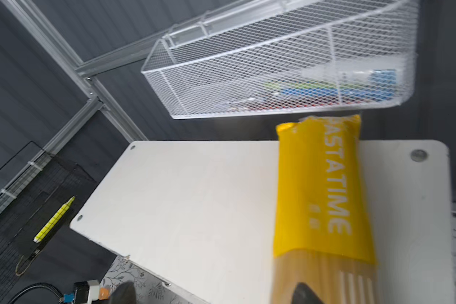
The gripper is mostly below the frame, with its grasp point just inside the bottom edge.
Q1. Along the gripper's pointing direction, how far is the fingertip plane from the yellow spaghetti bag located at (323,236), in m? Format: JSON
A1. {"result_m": 0.074}

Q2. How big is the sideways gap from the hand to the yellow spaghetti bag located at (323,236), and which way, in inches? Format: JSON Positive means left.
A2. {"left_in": -3.1}

